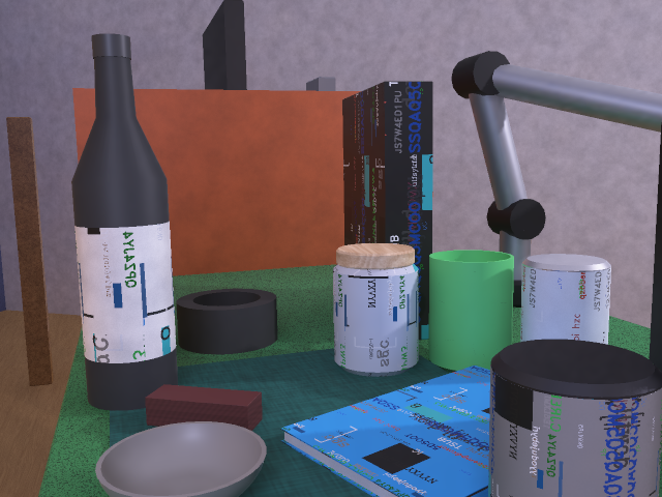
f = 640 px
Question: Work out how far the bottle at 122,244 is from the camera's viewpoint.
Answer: 50.4 cm

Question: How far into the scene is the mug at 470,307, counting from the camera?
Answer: 59.3 cm

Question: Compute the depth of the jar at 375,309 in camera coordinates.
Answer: 57.8 cm

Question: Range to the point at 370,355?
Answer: 58.5 cm

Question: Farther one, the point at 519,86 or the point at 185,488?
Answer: the point at 519,86

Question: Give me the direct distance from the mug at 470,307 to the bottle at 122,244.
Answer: 31.1 cm

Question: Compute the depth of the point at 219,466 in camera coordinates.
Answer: 41.1 cm

